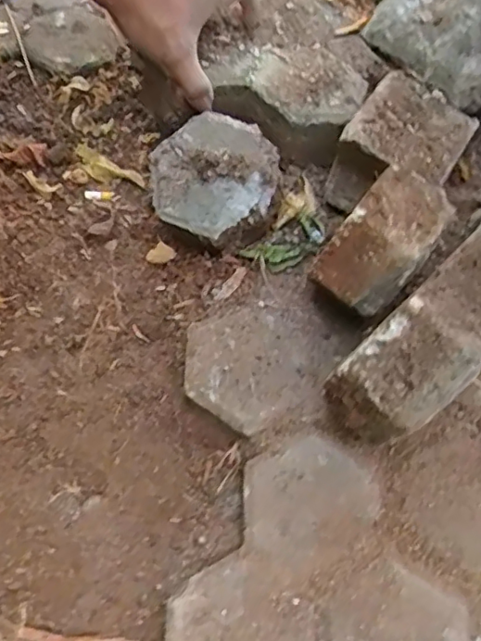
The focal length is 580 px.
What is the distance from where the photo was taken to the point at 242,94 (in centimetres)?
50.7

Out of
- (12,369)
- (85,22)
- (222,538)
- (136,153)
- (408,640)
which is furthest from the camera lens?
(85,22)

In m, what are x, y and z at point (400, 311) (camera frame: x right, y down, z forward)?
(0.097, -0.005, 0.351)

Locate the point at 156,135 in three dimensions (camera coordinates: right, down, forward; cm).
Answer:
(-8.2, -17.9, 55.8)

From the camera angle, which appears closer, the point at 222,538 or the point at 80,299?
the point at 222,538

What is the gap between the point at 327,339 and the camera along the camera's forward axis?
1.501ft

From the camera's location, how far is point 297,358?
1.465 ft

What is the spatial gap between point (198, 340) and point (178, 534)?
0.144m

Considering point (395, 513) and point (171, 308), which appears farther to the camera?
point (171, 308)

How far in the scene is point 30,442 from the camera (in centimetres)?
44.3

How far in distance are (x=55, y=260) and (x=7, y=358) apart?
0.090 meters

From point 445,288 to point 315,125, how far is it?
19.6cm

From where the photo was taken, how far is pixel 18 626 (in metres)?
0.389

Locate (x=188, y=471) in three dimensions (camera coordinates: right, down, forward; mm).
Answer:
(-40, 115, 440)

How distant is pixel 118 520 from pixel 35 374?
13.3 centimetres

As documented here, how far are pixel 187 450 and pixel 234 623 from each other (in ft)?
0.416

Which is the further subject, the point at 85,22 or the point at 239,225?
the point at 85,22

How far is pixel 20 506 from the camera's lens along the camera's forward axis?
16.80 inches

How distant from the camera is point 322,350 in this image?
452mm

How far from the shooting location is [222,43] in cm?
51.1

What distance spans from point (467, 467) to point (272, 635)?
0.180m

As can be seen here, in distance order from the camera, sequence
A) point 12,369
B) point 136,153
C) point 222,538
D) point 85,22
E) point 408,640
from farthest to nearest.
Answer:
point 85,22
point 136,153
point 12,369
point 222,538
point 408,640

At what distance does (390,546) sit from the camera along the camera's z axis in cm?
39.1
